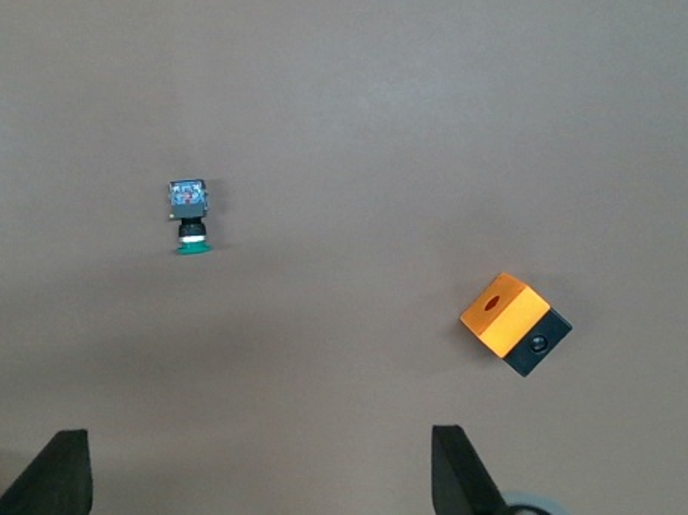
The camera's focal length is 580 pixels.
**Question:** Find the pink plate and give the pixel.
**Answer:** I don't see any pink plate in this image.

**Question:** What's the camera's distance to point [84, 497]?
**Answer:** 0.150 metres

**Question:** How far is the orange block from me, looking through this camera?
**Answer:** 0.592 metres

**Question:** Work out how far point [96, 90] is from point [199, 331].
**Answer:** 0.286 metres

